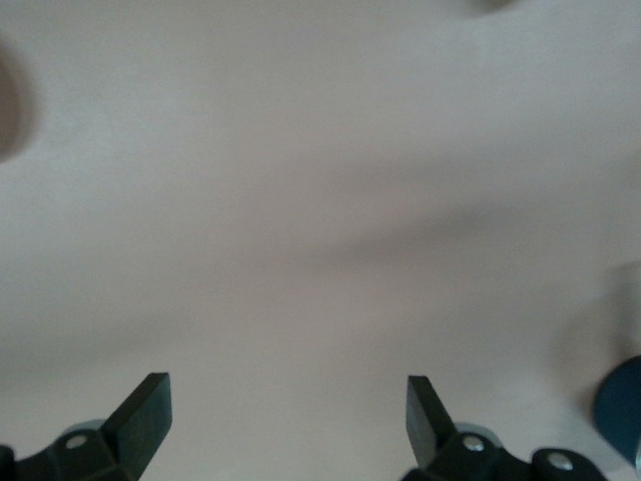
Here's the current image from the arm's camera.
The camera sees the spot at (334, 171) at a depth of forty-five centimetres.
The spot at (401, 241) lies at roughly forty-eight centimetres from the camera.
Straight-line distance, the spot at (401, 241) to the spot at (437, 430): thirty-eight centimetres.
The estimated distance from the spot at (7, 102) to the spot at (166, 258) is twenty-two centimetres.
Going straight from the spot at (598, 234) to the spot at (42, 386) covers seventy-one centimetres.
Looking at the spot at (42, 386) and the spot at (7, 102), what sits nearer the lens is the spot at (7, 102).
